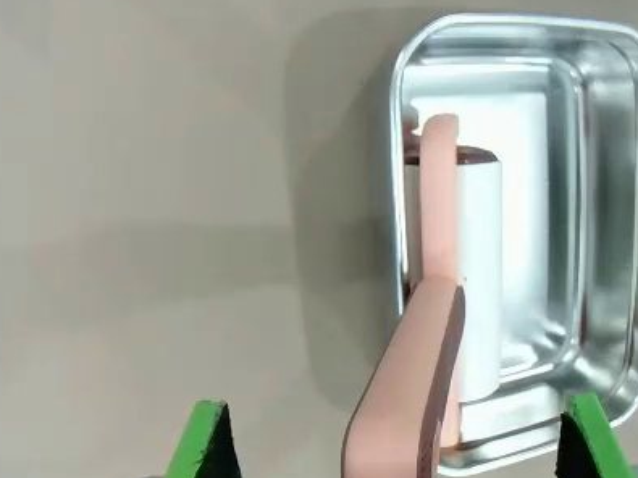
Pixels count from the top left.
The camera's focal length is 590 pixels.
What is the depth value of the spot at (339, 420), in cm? 27 centimeters
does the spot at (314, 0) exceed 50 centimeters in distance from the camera No
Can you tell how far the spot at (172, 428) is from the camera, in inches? 10 inches
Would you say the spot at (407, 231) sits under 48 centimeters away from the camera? Yes
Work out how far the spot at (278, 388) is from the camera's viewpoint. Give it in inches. 10 inches
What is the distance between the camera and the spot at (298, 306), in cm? 26 centimeters
